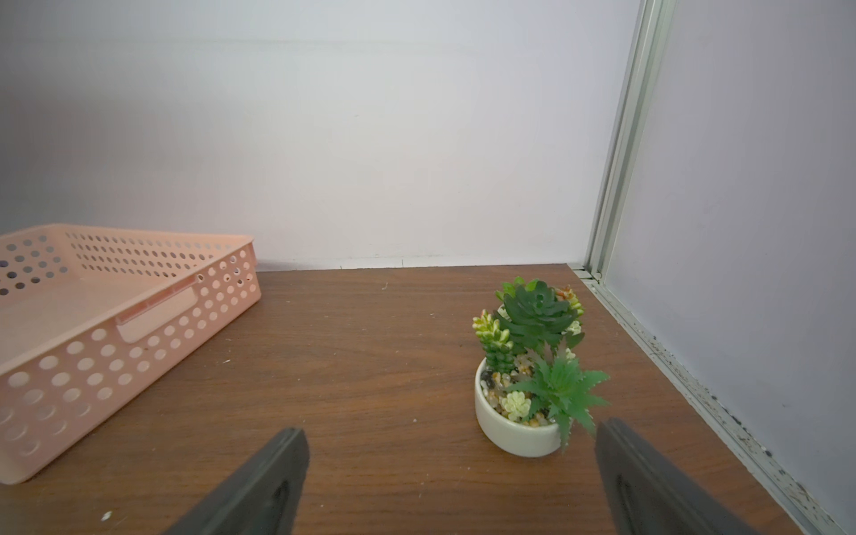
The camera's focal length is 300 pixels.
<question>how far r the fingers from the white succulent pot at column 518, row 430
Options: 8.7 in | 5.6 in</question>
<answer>5.6 in</answer>
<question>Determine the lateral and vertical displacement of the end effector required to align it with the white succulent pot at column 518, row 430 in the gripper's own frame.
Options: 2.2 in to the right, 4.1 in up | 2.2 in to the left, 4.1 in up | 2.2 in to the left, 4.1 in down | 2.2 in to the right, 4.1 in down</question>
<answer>2.2 in to the right, 4.1 in down</answer>
